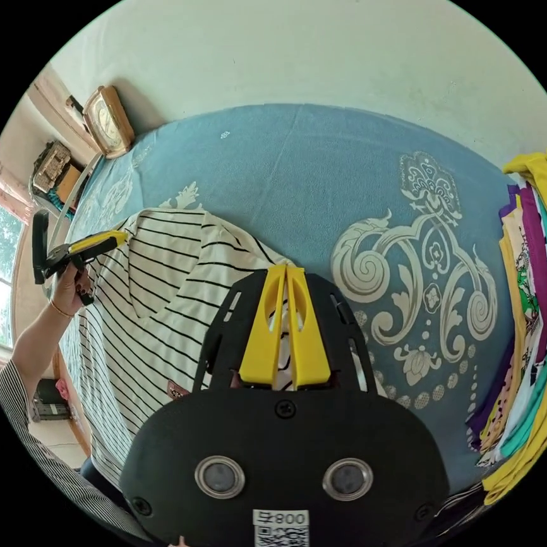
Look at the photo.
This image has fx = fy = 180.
distance from camera to the point at (157,213) = 15 inches
distance from camera to the point at (242,184) = 13 inches
distance from camera to the point at (424,307) = 7 inches
distance from camera to the point at (182,345) = 10 inches
distance from camera to the point at (300,401) = 2 inches
distance from camera to the point at (240,120) = 16 inches
the point at (402,211) depth estimate = 9 inches
d(the point at (240,120), the point at (182,345)) = 23 inches
